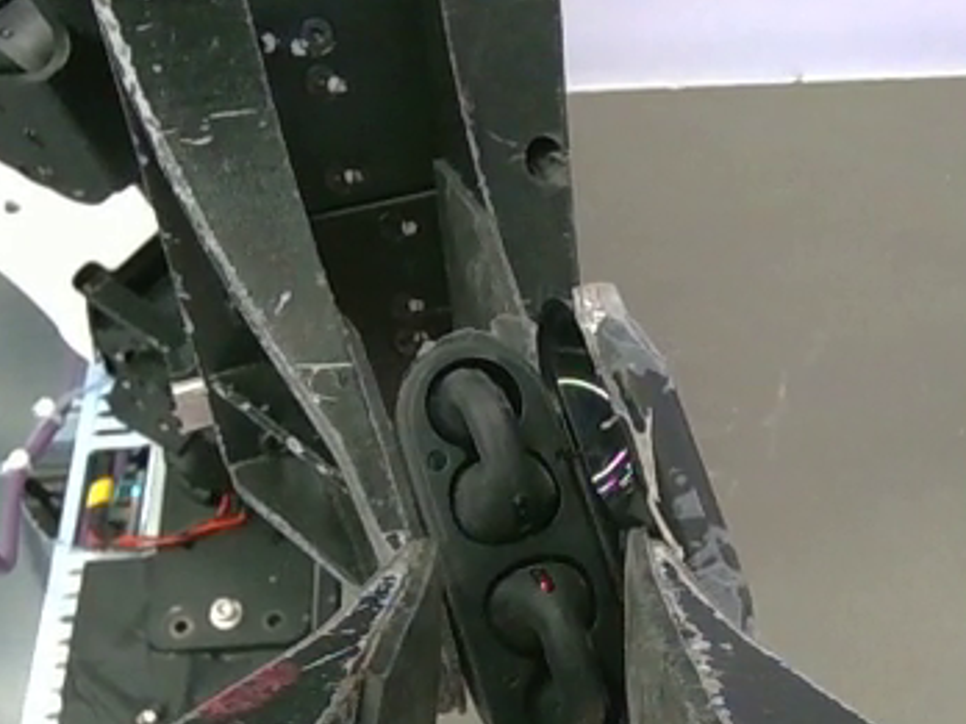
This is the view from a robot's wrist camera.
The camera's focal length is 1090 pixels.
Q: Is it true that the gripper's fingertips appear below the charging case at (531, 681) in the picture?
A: no
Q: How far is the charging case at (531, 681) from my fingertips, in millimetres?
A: 19 millimetres
